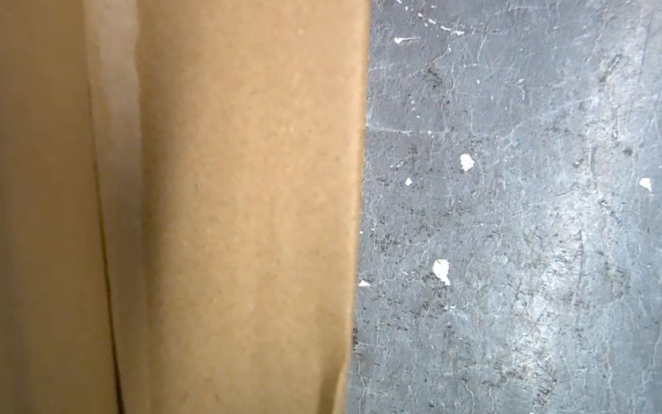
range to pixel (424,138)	0.223 m.
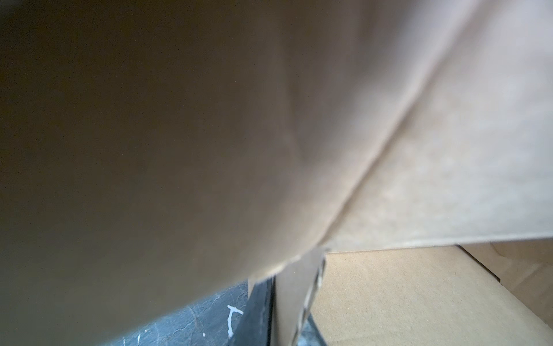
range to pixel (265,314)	0.065 m.
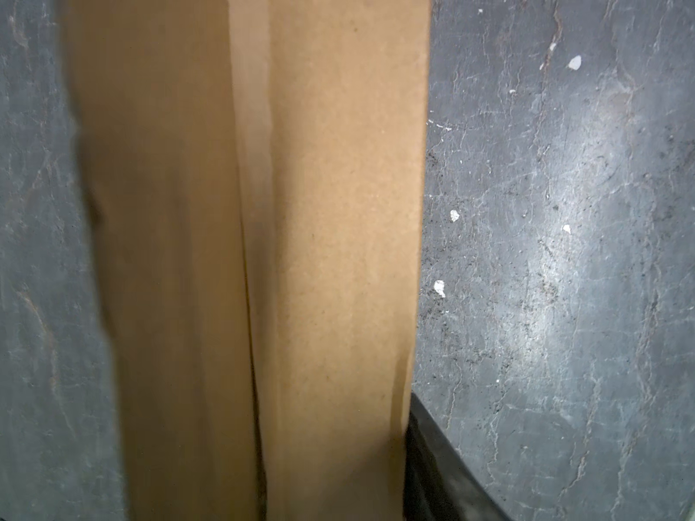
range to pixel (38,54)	0.269 m.
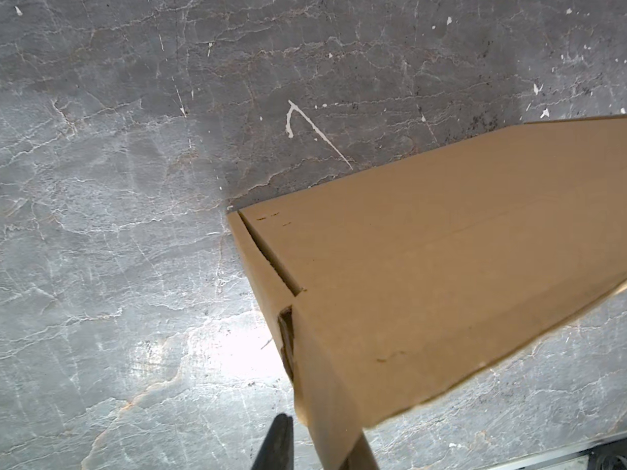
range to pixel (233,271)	0.260 m.
